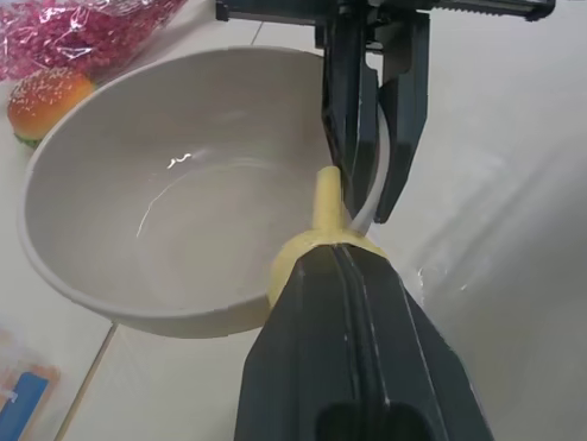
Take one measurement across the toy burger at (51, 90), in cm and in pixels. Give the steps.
Physical size ≈ 8.3 cm
Endpoints: (12, 128), (74, 70)
Size in the image = √((74 - 12)² + (128 - 70)²) = 85 px
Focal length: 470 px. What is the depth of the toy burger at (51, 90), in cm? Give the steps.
Depth = focal length · physical size / size in the image = 470 · 8.3 / 85 = 45.9 cm
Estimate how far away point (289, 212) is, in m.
0.196
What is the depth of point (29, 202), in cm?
16.2
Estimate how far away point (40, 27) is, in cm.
52.1
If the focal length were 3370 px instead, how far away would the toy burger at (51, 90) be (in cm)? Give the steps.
Depth = focal length · physical size / size in the image = 3370 · 8.3 / 85 = 329.1 cm
